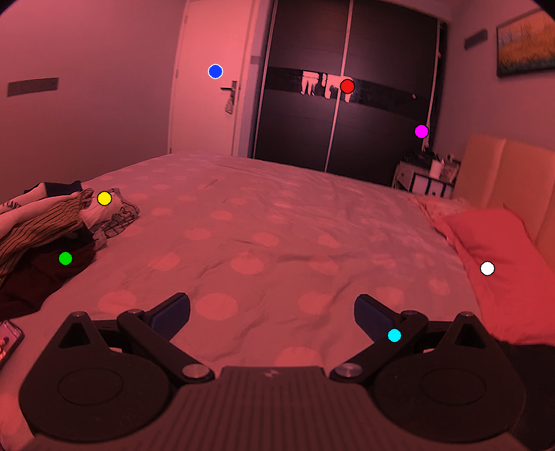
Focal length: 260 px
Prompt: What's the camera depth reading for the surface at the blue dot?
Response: Depth: 2.136 meters.

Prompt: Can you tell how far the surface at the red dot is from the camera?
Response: Estimated at 2.042 meters.

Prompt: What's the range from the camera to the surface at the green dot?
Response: 0.404 meters.

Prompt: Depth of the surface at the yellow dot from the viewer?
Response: 0.542 meters, roughly.

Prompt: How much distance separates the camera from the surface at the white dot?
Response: The depth is 0.595 meters.

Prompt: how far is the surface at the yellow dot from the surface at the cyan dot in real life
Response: My estimate is 0.668 meters.

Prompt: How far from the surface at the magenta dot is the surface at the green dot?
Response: 2.652 meters or so.

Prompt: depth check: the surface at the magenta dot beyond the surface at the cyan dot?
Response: Yes.

